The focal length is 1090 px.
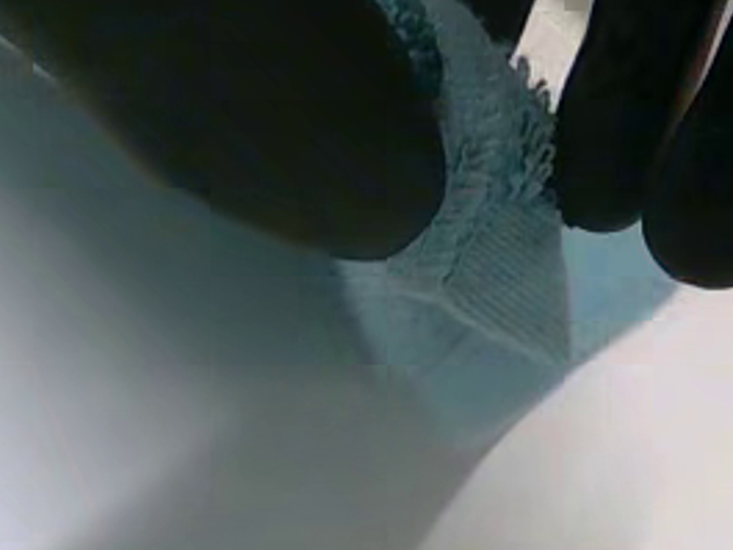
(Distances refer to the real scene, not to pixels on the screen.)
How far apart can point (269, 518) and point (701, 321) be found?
0.25 metres

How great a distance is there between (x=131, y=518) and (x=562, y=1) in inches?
20.01

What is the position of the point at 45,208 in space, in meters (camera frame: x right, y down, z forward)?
(-0.079, -0.016, 0.292)

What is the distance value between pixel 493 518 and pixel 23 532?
0.13 metres

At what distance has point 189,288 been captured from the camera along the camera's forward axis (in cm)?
29.5

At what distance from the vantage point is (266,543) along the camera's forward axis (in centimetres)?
25.7

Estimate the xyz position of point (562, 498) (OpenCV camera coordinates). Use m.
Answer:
(0.059, 0.067, 0.321)

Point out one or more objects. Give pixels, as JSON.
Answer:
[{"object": "towel", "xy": [482, 208]}]

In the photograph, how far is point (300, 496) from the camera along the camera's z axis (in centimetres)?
27.0

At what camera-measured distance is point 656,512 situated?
34.1cm

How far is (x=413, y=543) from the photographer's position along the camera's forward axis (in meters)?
0.28

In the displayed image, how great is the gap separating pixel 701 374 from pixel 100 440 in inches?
9.92

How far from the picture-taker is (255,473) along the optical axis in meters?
0.27

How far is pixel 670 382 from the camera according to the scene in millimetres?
400

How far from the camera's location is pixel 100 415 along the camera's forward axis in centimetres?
25.7
